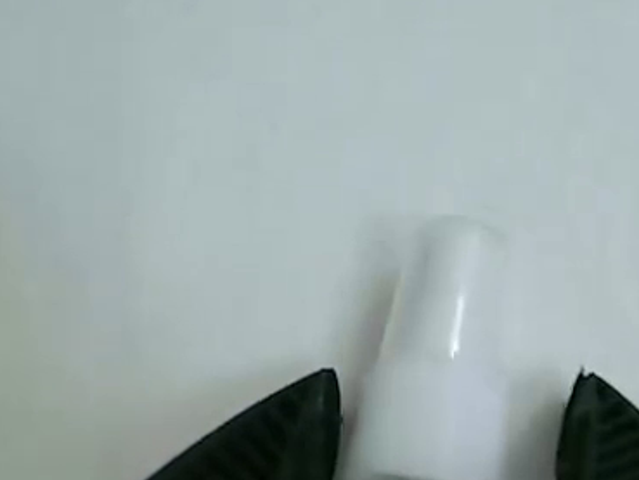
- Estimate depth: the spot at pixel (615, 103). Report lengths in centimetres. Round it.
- 18 cm.
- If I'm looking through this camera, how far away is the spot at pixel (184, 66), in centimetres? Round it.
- Approximately 19 cm.
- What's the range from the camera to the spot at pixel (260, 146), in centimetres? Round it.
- I'd estimate 18 cm.
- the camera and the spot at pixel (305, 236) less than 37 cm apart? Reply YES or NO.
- YES
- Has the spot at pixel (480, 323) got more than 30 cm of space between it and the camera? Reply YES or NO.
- NO
